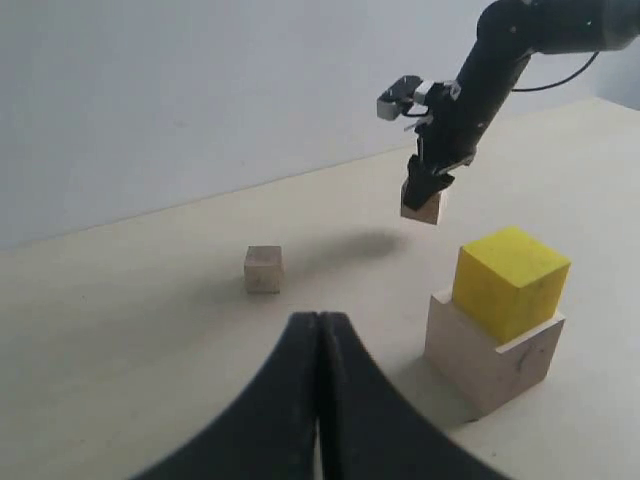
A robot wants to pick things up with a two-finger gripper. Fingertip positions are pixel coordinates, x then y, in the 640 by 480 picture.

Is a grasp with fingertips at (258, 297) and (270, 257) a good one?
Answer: Yes

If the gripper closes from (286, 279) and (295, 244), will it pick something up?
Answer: No

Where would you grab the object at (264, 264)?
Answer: [[239, 275], [292, 277]]

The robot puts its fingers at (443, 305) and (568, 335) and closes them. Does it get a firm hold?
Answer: No

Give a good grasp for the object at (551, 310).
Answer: [[453, 267], [567, 297]]

